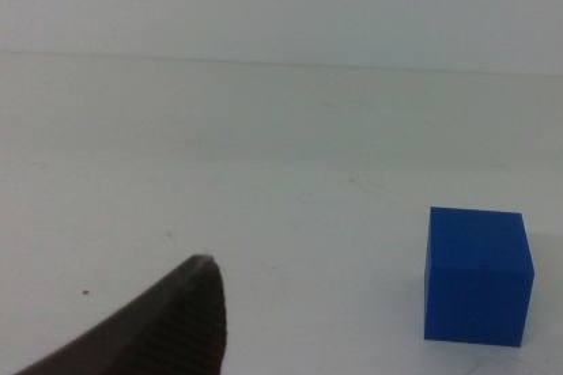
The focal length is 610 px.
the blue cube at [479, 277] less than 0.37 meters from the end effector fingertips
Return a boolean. True
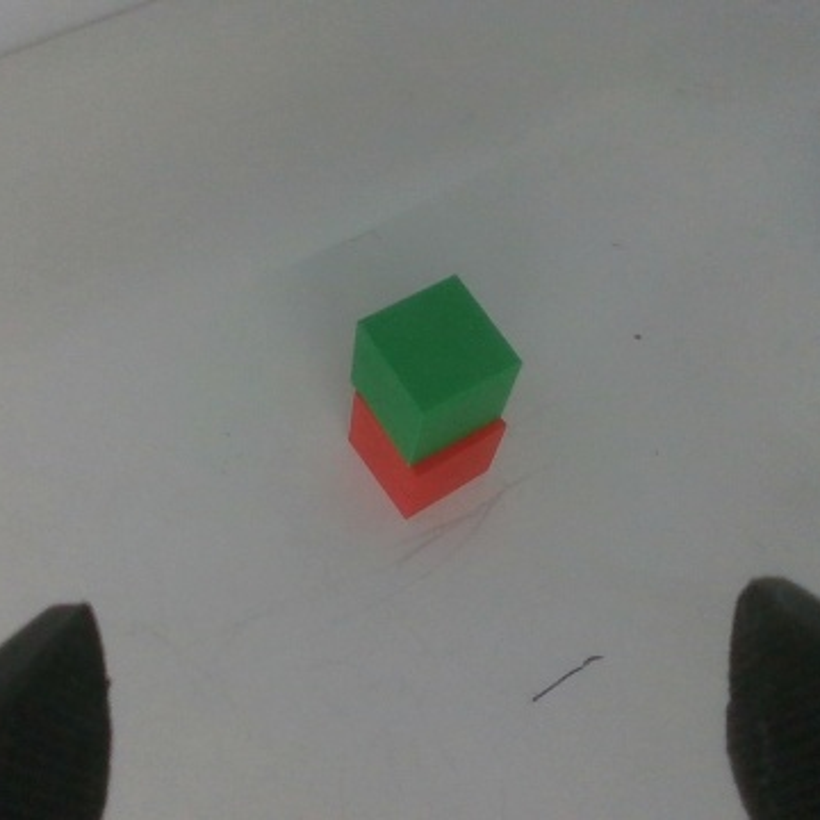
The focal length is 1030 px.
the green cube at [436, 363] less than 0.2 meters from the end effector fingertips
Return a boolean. False
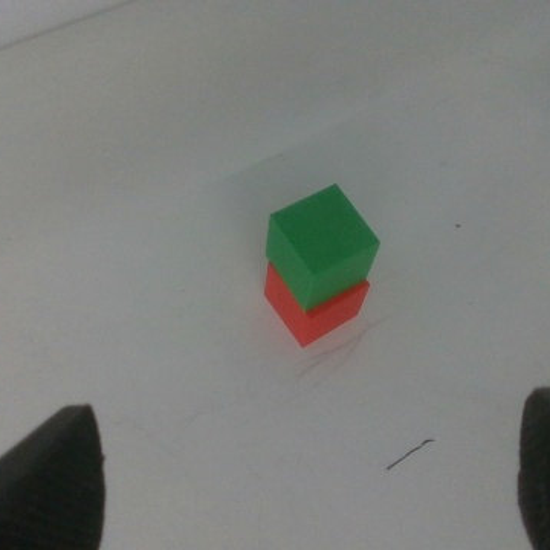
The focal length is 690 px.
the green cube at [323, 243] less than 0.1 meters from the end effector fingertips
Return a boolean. False
